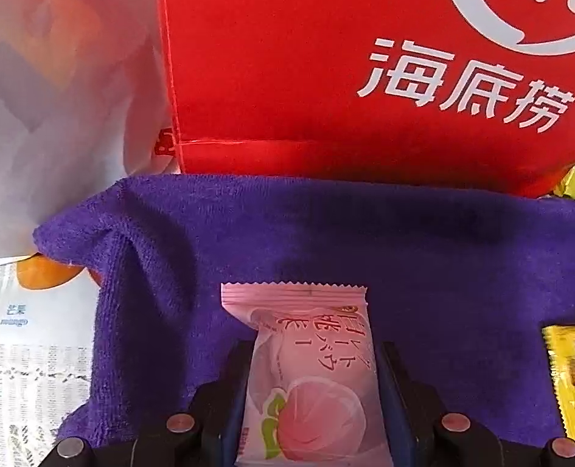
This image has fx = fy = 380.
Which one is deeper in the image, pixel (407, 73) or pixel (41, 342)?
Pixel (41, 342).
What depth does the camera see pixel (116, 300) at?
119 millimeters.
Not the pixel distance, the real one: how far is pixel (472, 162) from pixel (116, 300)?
161 millimeters.
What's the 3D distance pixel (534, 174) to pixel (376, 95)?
112 millimeters.
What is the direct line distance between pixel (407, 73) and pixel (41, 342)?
182 millimeters.
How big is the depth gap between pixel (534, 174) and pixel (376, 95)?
45 millimeters.
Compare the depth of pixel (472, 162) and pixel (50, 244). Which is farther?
Pixel (472, 162).
